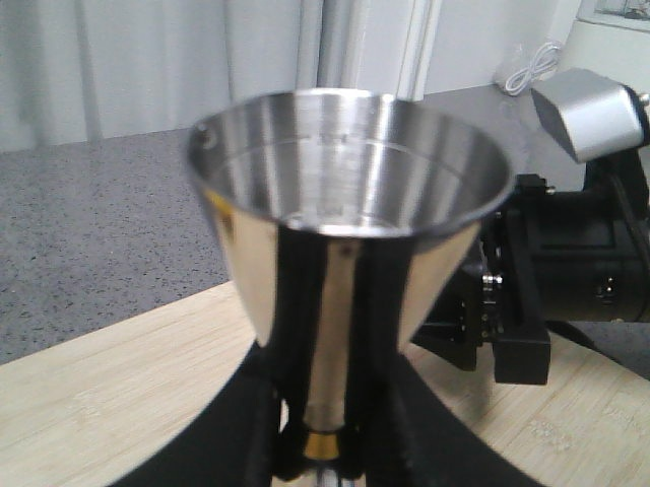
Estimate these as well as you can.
The nearer to the camera, of the spot at pixel (363, 54) and the spot at pixel (205, 226), is the spot at pixel (205, 226).
The spot at pixel (164, 406) sits 9.0 inches from the camera.
The spot at pixel (129, 419) sits 8.7 inches from the camera.
